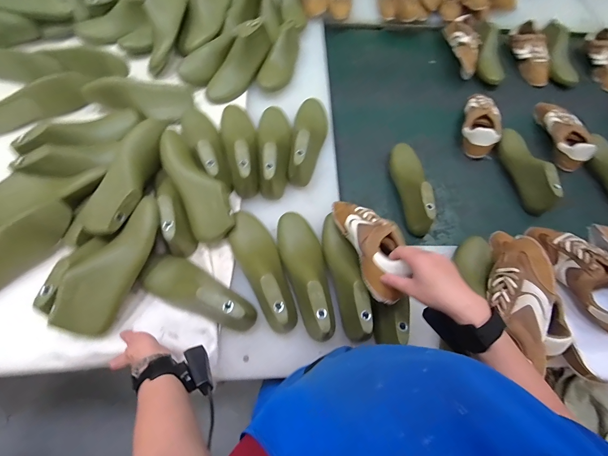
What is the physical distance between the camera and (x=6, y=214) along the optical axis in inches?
23.09

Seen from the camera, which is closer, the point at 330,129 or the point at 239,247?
the point at 239,247

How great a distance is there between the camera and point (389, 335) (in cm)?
49.1

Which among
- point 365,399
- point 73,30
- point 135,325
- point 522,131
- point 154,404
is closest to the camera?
point 365,399

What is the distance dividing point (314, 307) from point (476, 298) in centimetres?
23.5

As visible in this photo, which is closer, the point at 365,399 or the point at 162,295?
the point at 365,399

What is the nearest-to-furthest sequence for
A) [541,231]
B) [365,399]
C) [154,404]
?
[365,399] < [154,404] < [541,231]

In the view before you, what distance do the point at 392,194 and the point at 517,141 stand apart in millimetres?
382

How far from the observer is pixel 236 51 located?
778 millimetres

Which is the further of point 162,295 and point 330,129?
point 330,129

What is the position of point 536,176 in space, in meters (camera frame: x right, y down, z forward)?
(0.551, -0.123, 0.695)

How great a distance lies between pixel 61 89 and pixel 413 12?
1064 mm

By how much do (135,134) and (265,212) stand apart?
31.0 centimetres

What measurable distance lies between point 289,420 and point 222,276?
15.53 inches

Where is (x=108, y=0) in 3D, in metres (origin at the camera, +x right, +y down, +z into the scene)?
(-0.558, -0.650, 0.834)

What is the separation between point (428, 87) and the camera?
0.89 meters

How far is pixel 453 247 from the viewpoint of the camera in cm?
62.9

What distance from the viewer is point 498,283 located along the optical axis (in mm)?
524

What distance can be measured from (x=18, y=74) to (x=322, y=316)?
100.2 cm

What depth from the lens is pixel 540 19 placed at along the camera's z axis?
125.0 centimetres

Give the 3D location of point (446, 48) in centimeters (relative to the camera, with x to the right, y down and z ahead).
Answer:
(46.4, -58.6, 95.7)

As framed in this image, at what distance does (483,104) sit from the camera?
0.81 m

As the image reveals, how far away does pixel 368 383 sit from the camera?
0.25 metres
